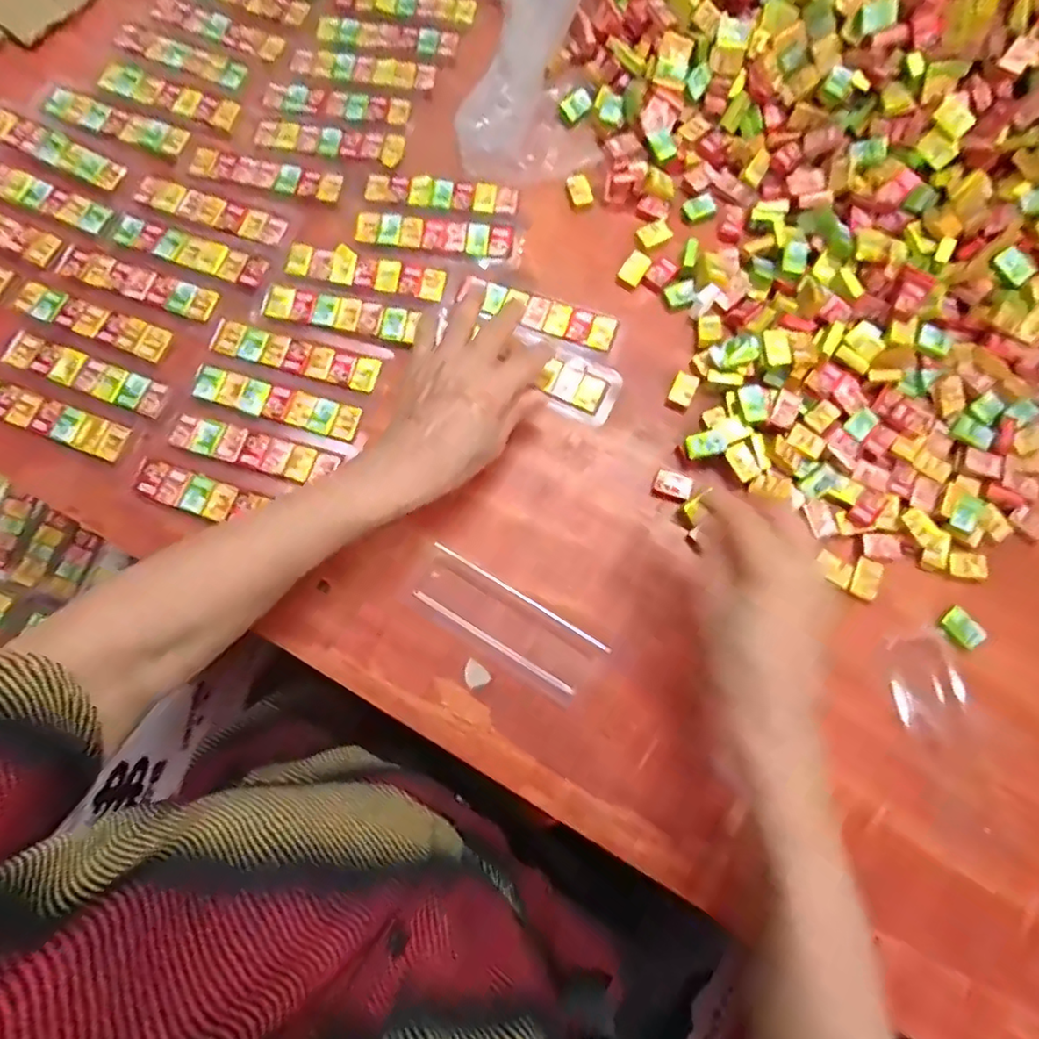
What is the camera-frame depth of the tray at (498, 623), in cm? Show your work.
Edge pixels: (419, 575), (590, 679)
Actual size across the view ~ 13.3 cm
Apparent size = sqrt((590 - 419)**2 + (679 - 575)**2) = 200 px
Focal length ~ 610 px
Depth = focal length * actual size / apparent size = 610 * 13.3 / 200 = 40.6 cm
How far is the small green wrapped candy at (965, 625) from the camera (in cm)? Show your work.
Edge pixels: (944, 611), (979, 646)
Actual size across the view ~ 3.2 cm
Apparent size = sqrt((979 - 944)**2 + (646 - 611)**2) = 49 px
Depth = focal length * actual size / apparent size = 610 * 3.2 / 49 = 39.8 cm
